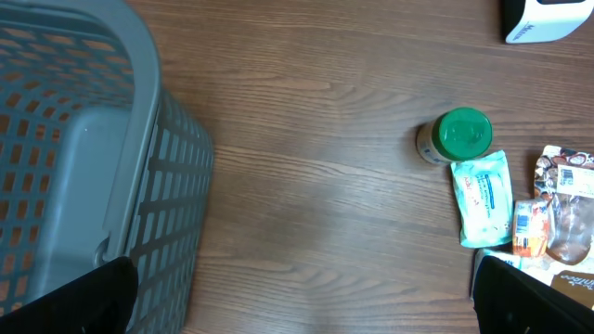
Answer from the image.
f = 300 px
Please tell me how long the orange packet at pixel column 531, row 212 is. [inches] 3.0 inches
For the log: distance between the white label at pixel column 576, row 177 and the orange packet at pixel column 531, row 212? [inches] 3.1 inches
Let me know the depth of the orange packet at pixel column 531, row 212. [inches] 15.9 inches
